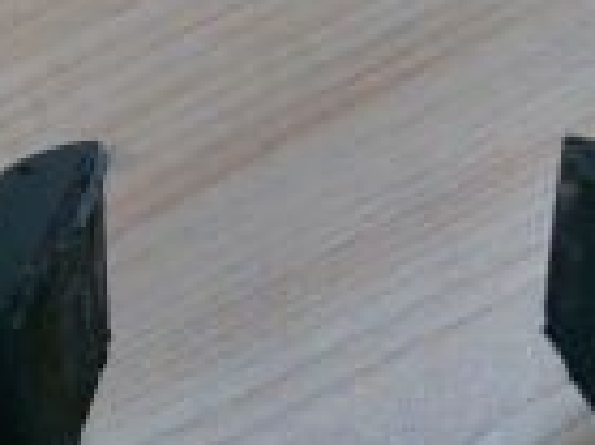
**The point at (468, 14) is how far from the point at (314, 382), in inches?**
3.3 in

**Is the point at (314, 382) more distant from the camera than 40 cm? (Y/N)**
N

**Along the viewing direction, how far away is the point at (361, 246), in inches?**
6.7 in

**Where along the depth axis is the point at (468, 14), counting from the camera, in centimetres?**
19.2 cm

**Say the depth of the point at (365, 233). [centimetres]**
17.1 cm

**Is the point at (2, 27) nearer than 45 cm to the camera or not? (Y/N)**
Y

